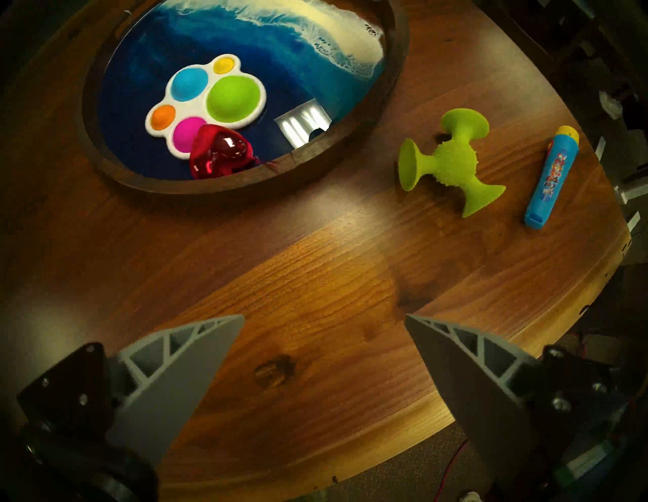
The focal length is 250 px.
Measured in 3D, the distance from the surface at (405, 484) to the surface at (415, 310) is 125 cm.
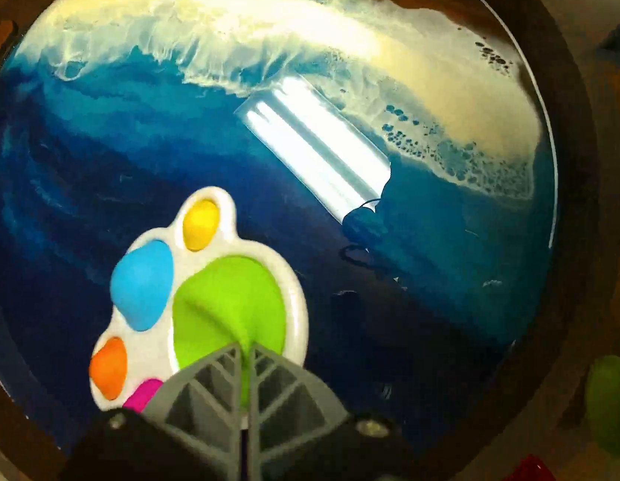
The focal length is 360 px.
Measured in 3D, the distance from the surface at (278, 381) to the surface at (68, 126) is 23 cm.
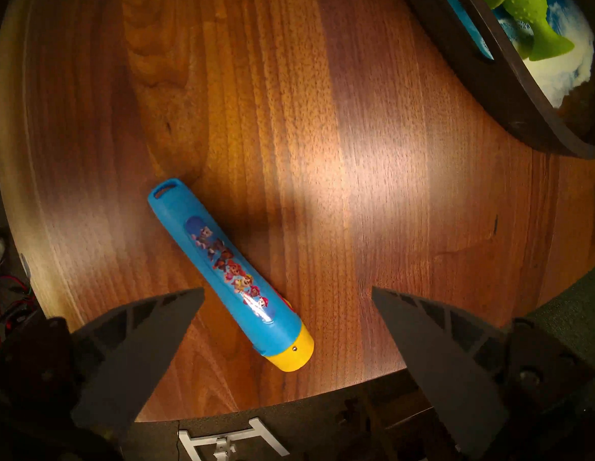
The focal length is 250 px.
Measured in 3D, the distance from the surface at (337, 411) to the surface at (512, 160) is 160 cm.
